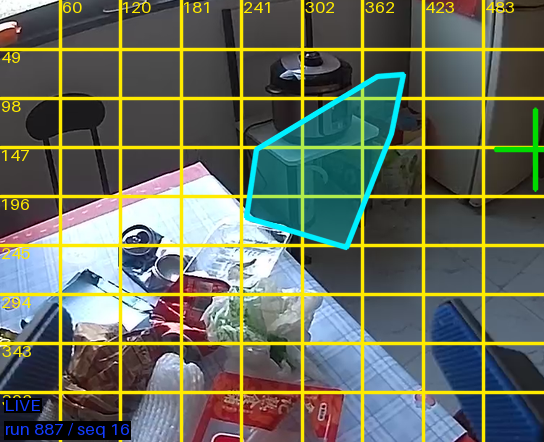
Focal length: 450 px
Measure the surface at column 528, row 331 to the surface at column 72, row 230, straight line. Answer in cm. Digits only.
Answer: 136.5
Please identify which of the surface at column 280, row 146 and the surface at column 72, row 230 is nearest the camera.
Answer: surface at column 72, row 230
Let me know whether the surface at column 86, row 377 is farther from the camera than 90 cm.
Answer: No.
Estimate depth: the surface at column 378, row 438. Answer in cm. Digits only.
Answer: 39.8
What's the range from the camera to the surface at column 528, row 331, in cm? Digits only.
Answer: 127.4
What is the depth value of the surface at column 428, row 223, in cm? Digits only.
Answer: 175.7
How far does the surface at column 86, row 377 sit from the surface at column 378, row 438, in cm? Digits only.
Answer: 29.4
